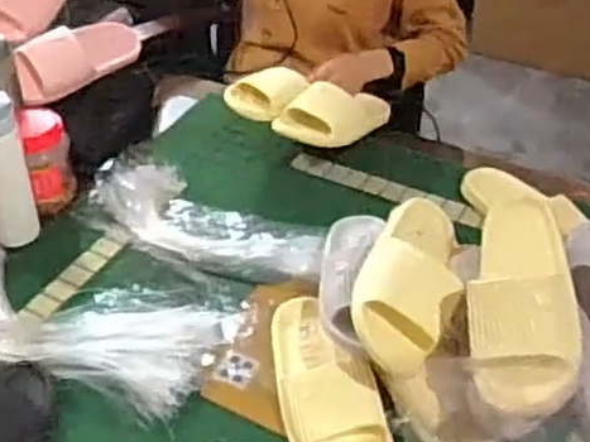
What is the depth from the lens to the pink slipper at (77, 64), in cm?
139.6
